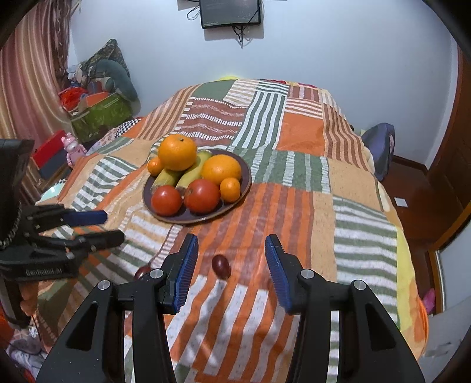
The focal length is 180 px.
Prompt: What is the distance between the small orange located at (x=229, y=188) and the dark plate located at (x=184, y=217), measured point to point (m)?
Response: 0.079 m

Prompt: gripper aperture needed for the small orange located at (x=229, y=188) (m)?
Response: 0.028 m

